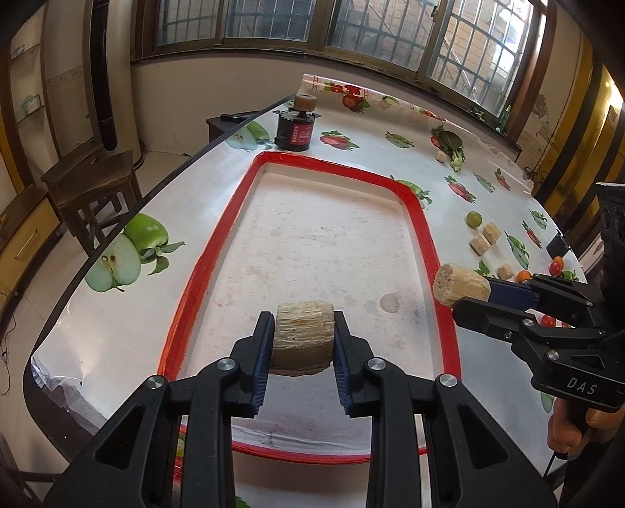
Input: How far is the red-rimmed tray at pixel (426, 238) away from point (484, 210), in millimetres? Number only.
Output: 279
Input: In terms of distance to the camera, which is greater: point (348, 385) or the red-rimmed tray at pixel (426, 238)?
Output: red-rimmed tray at pixel (426, 238)
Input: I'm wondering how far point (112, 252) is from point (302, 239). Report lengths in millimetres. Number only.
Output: 180
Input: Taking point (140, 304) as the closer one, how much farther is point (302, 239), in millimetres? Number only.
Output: 74
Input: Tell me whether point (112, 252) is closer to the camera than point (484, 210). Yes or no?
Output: yes
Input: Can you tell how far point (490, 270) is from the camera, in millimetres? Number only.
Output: 260
